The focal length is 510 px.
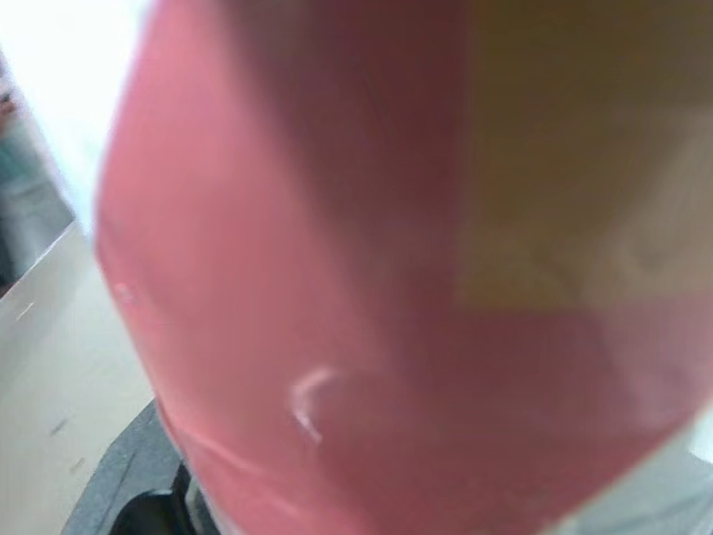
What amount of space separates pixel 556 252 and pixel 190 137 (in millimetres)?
53

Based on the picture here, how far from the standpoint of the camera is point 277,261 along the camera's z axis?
63 millimetres

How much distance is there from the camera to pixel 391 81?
0.221 feet

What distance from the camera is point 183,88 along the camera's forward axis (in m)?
0.074

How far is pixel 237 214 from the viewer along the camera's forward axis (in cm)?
6.7

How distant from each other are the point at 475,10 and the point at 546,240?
3.2 cm

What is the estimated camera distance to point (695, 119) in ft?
0.239

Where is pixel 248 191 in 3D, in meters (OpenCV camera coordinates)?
(-0.014, -0.010, 0.067)

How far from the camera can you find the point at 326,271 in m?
0.062

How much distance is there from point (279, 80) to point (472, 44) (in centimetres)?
2.6

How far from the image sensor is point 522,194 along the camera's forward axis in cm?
6.6

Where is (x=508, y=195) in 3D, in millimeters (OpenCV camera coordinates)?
(20, -9, 66)

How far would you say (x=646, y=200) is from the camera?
0.230ft

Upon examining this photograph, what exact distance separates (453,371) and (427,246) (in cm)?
1.6

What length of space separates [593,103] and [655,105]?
0.010 m

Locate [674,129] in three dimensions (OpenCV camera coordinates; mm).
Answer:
(46, -20, 72)

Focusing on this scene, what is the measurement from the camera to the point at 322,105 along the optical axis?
0.220ft
